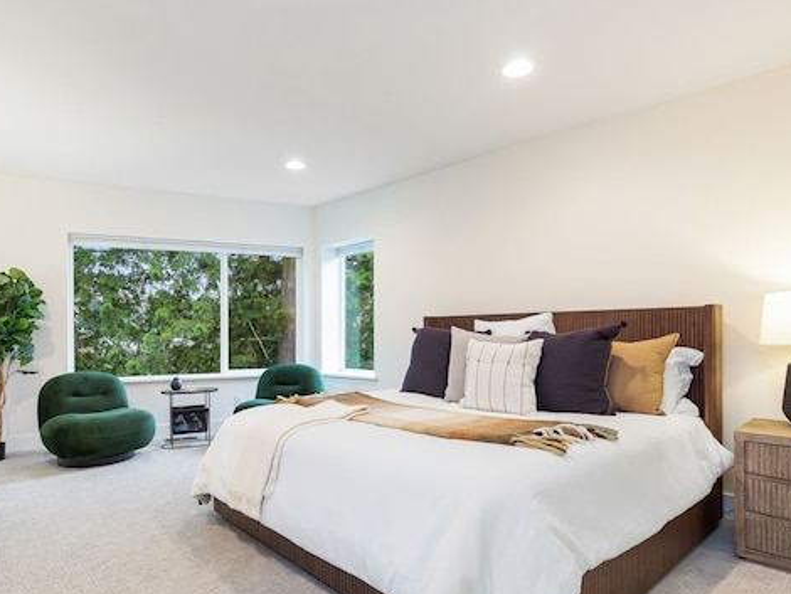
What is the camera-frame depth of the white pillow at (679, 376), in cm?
287.7
